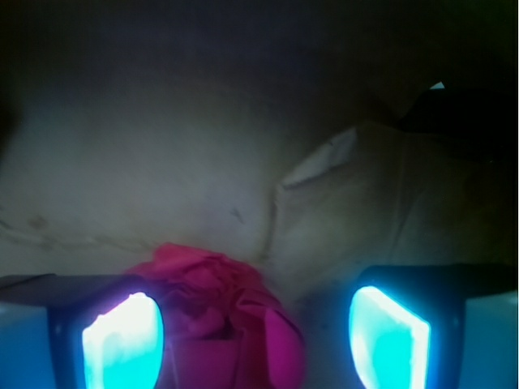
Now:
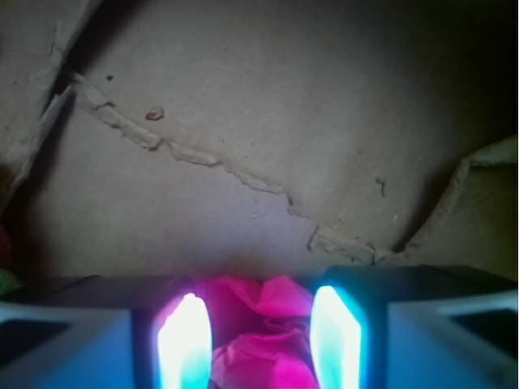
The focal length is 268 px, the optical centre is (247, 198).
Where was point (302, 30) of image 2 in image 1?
[131, 123]
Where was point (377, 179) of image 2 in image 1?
[231, 212]
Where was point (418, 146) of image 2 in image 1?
[255, 176]
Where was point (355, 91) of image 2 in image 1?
[189, 154]
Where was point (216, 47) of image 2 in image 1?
[70, 158]
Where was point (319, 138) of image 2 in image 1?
[173, 198]
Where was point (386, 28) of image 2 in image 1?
[197, 97]
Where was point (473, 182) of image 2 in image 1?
[303, 192]
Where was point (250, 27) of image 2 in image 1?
[90, 134]
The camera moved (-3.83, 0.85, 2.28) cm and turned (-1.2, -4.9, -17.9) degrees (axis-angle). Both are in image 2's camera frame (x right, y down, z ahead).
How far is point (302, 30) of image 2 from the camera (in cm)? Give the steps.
Match in image 1: (131, 123)
Lens distortion: too large to triangulate
Depth by eye ≈ 7.3 cm
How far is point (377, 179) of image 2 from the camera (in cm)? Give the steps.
Match in image 1: (231, 212)
Lens distortion: small
Without the rotation = (231, 212) rotated by (1.2, 4.9, 17.9) degrees = (251, 204)
Parallax in x = 251 − 377 = -126 px
Pixels from centre = 251 − 247 = 4 px
Depth = (focal length × move right − pixels from centre × move ahead) / parallax = (268 × (-3.83) − 4 × 2.28) / (-126) = (-1026.44 − 9.12) / (-126) = -1035.56 / (-126) = 8.2 cm
